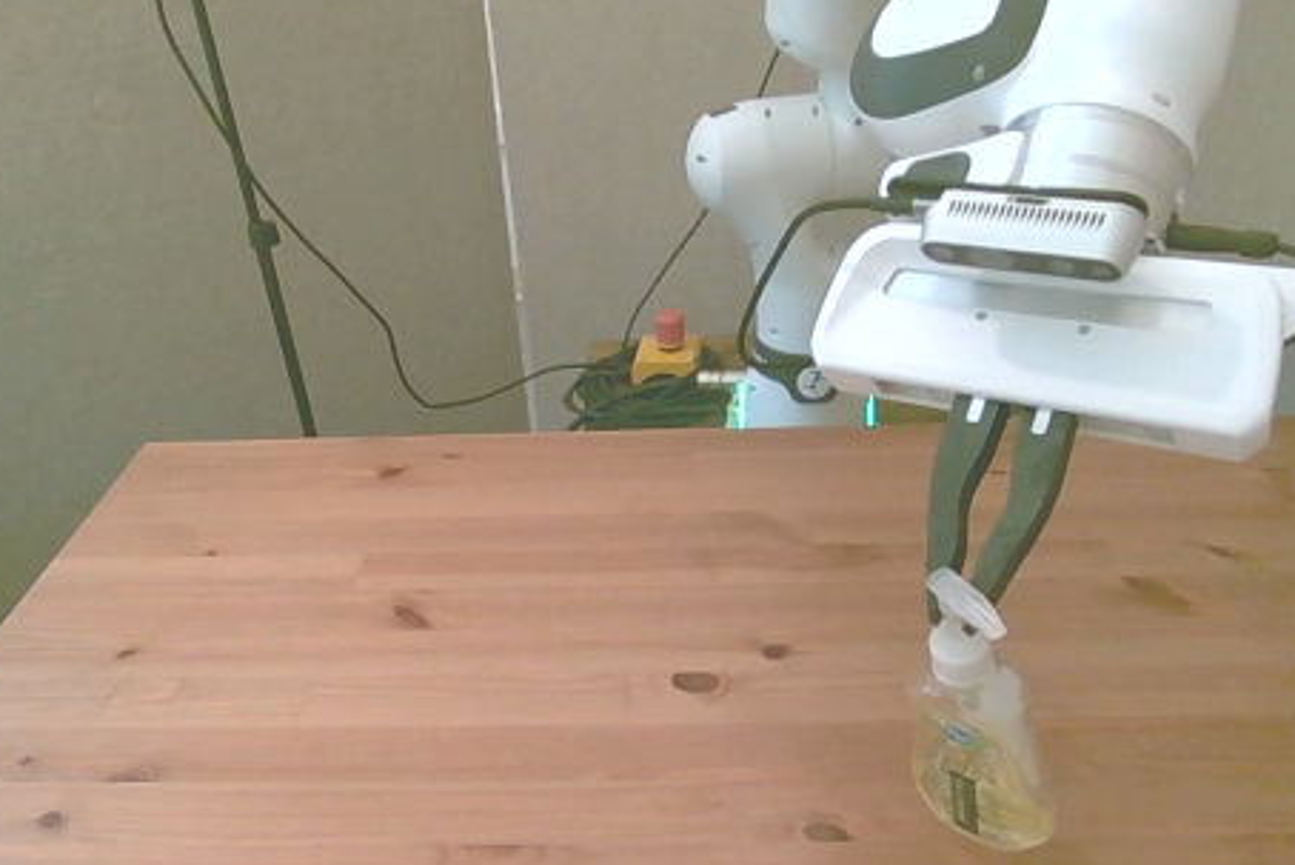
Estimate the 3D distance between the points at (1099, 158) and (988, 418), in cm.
11.6
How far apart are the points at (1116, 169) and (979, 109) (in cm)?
8.7
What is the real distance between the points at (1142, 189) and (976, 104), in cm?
9.7
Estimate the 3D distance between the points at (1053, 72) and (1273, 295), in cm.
13.9
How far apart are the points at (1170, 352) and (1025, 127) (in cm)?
12.1
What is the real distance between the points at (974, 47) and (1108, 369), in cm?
16.5
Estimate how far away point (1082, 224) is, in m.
0.477
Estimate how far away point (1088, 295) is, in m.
0.480
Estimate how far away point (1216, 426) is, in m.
0.440
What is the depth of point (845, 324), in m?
0.530
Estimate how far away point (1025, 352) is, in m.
0.484
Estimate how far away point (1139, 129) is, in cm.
46.9
